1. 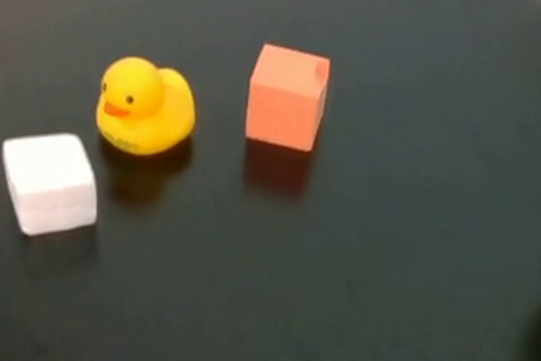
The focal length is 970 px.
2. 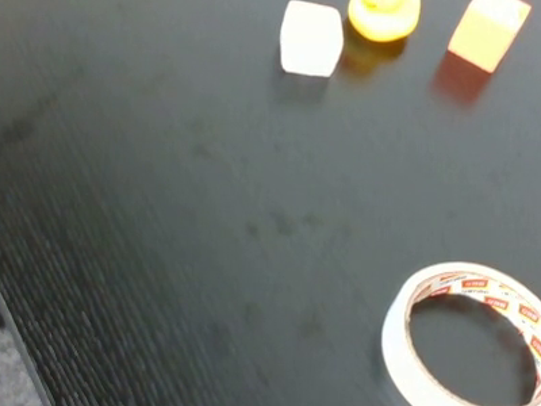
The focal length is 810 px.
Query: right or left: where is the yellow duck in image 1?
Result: left
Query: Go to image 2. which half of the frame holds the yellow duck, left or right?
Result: right
